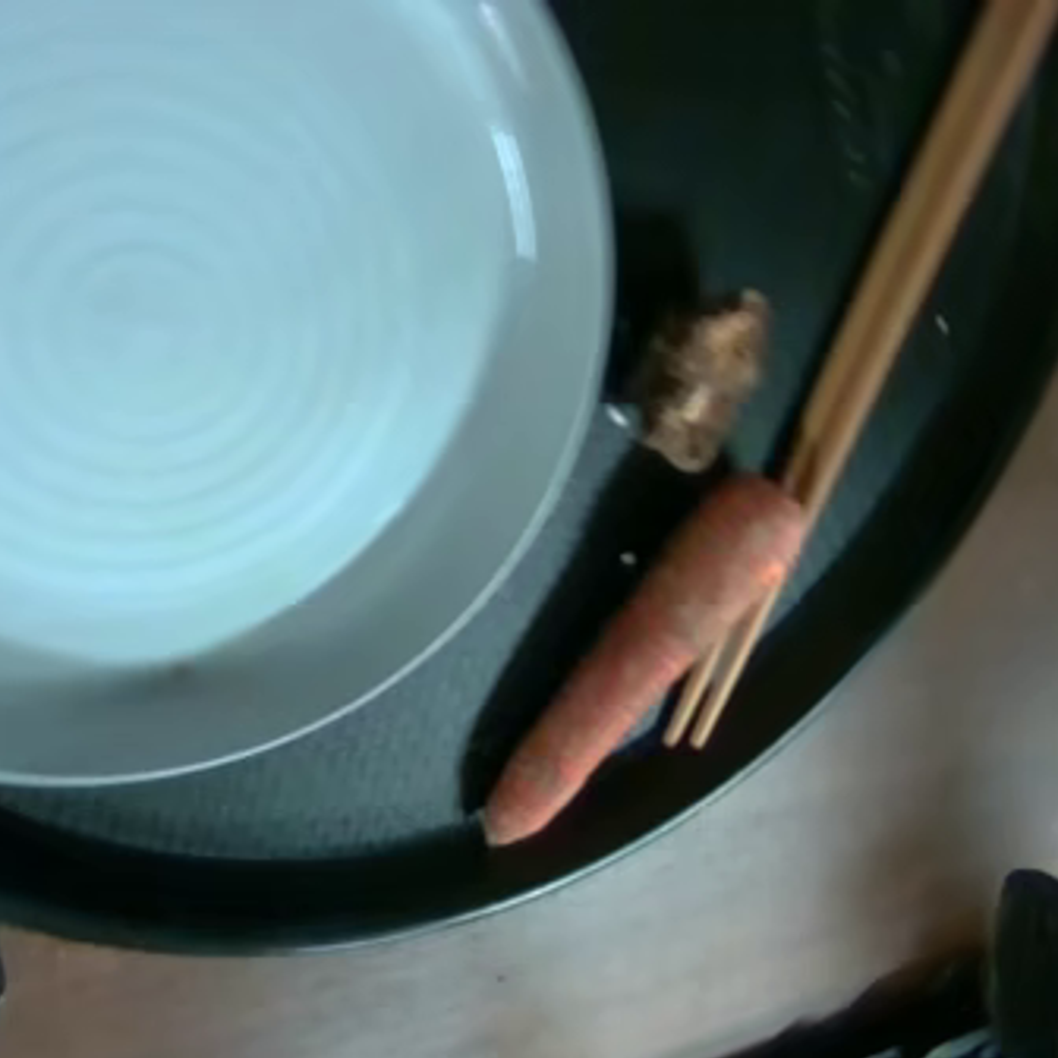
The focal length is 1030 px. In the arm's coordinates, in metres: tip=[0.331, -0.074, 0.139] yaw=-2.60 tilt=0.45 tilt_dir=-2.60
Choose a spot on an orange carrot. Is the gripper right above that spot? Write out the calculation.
Orange carrot: at (732, 549)
Spot straight below the gripper: (196, 449)
Error right in the picture ~ 0.128 m
Error up in the picture ~ -0.038 m
Picture right, in the arm's axes = (cos(yaw), sin(yaw)) = (cos(-2.60), sin(-2.60)) = (-0.857, -0.516)
Picture up, in the arm's axes = (-sin(yaw), cos(yaw)) = (0.516, -0.857)
Move = error right * picture right + error up * picture up = 0.128 * (-0.857, -0.516) + (-0.038) * (0.516, -0.857) = (-0.129, -0.033) m
Target = tip + move = (0.331, -0.074) + (-0.129, -0.033) = (0.202, -0.107) m
Length of the move = sqrt((-0.129)**2 + (-0.033)**2) = 0.133 m
Lined up (within 0.02 m)? 0.133 >= 0.02, so no
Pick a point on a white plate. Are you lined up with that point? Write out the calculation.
White plate: at (45, 316)
Spot straight below the gripper: (196, 449)
Error right in the picture ~ -0.024 m
Error up in the picture ~ 0.030 m
Picture right, in the arm's axes = (cos(yaw), sin(yaw)) = (cos(-2.60), sin(-2.60)) = (-0.857, -0.516)
Picture up, in the arm's axes = (-sin(yaw), cos(yaw)) = (0.516, -0.857)
Move = error right * picture right + error up * picture up = -0.024 * (-0.857, -0.516) + 0.030 * (0.516, -0.857) = (0.036, -0.013) m
Target = tip + move = (0.331, -0.074) + (0.036, -0.013) = (0.367, -0.087) m
Length of the move = sqrt(0.036**2 + (-0.013)**2) = 0.038 m
Lined up (within 0.02 m)? 0.038 >= 0.02, so no
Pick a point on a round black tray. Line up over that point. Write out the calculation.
Round black tray: at (303, 848)
Spot straight below the gripper: (196, 449)
Error right in the picture ~ 0.017 m
Error up in the picture ~ -0.117 m
Picture right, in the arm's axes = (cos(yaw), sin(yaw)) = (cos(-2.60), sin(-2.60)) = (-0.857, -0.516)
Picture up, in the arm's axes = (-sin(yaw), cos(yaw)) = (0.516, -0.857)
Move = error right * picture right + error up * picture up = 0.017 * (-0.857, -0.516) + (-0.117) * (0.516, -0.857) = (-0.075, 0.091) m
Target = tip + move = (0.331, -0.074) + (-0.075, 0.091) = (0.256, 0.017) m
Length of the move = sqrt((-0.075)**2 + 0.091**2) = 0.118 m
Lined up before the move (within 0.02 m)? 0.118 >= 0.02, so no
